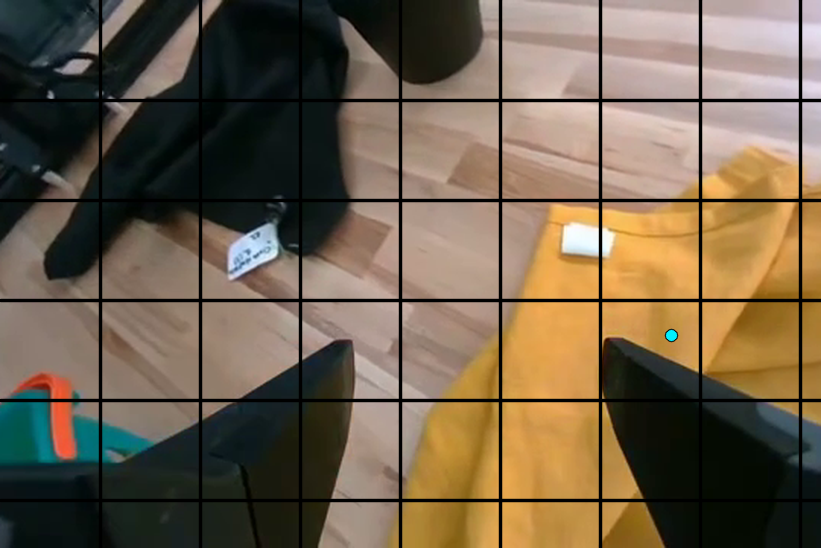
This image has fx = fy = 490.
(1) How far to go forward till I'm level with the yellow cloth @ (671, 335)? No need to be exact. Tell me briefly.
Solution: Around 4 inches forward.
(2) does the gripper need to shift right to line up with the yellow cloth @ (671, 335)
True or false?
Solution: true
